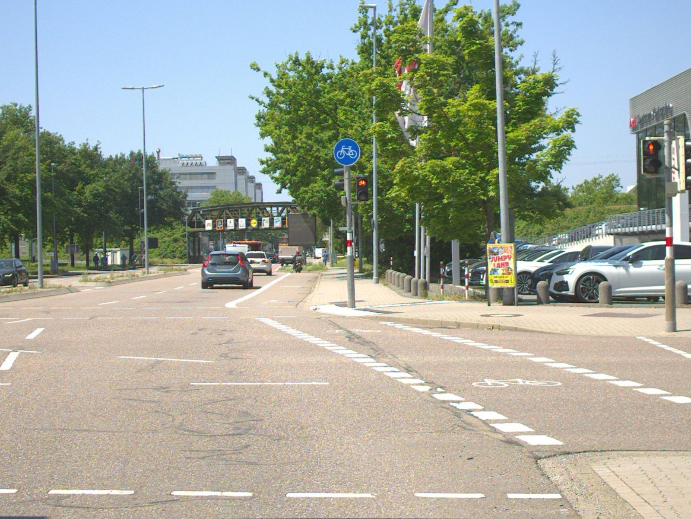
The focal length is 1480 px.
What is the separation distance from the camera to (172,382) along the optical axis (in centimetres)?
1527

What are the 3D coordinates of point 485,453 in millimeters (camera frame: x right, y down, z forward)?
(974, 1335, 10280)

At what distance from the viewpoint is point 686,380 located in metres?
15.1

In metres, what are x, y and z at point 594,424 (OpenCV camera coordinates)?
(1.97, 1.30, 11.73)

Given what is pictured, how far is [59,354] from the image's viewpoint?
19092mm

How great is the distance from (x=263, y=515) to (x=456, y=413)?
463 cm

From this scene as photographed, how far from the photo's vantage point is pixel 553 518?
8.03 meters

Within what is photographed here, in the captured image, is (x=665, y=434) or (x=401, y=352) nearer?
(x=665, y=434)

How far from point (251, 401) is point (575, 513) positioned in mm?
5721

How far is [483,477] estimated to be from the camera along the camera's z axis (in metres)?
9.29

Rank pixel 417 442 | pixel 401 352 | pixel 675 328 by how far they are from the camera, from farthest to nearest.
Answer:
1. pixel 675 328
2. pixel 401 352
3. pixel 417 442

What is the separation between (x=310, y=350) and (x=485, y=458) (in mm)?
9620

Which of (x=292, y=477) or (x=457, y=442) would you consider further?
(x=457, y=442)

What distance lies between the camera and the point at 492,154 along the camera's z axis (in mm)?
36619

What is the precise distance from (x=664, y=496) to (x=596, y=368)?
810 centimetres

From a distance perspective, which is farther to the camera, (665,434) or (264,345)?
(264,345)

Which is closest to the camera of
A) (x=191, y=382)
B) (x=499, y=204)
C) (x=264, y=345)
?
(x=191, y=382)

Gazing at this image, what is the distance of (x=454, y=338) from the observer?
70.9 feet

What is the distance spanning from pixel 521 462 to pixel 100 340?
1298 centimetres

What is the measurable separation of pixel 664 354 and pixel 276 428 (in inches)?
314

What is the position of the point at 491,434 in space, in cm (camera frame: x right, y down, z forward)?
(112, 133, 1137)

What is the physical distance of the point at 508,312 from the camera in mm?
27430

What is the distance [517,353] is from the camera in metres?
18.6
